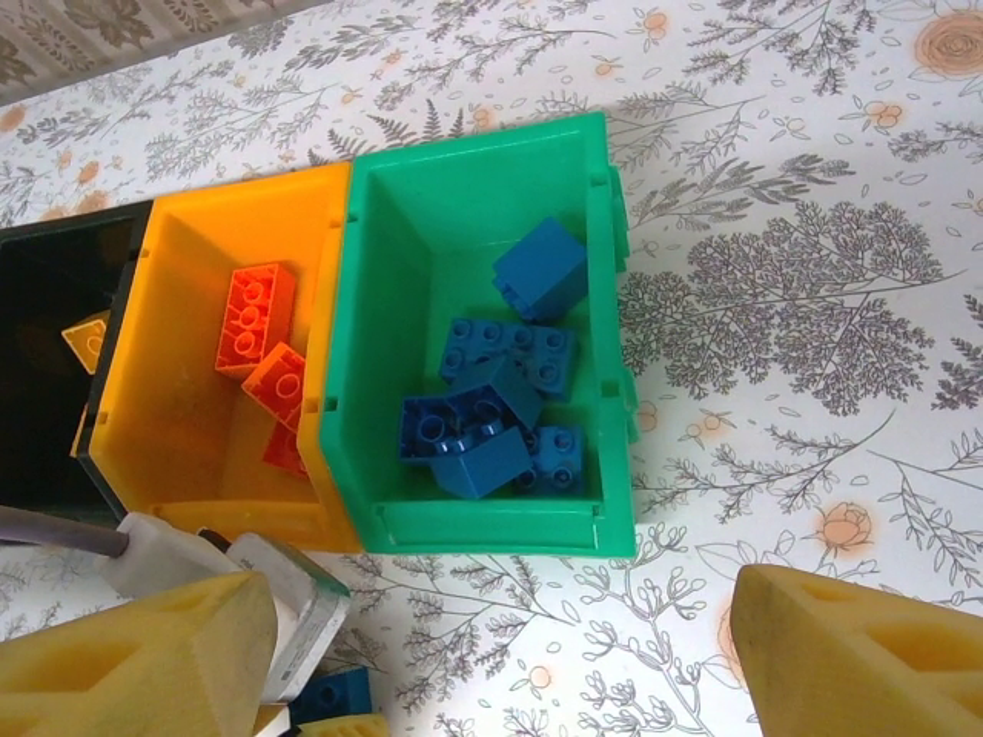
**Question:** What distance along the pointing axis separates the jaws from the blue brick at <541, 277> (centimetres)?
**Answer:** 20.8

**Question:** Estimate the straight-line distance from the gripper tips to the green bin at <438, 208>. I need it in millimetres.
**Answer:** 243

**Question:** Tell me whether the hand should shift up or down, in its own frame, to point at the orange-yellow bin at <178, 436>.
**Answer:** down

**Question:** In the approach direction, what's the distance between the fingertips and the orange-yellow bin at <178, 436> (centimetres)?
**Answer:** 19.9

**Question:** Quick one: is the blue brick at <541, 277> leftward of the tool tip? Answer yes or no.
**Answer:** no

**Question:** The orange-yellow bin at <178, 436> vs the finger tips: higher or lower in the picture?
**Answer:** higher

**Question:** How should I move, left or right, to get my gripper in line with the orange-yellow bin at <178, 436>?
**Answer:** left

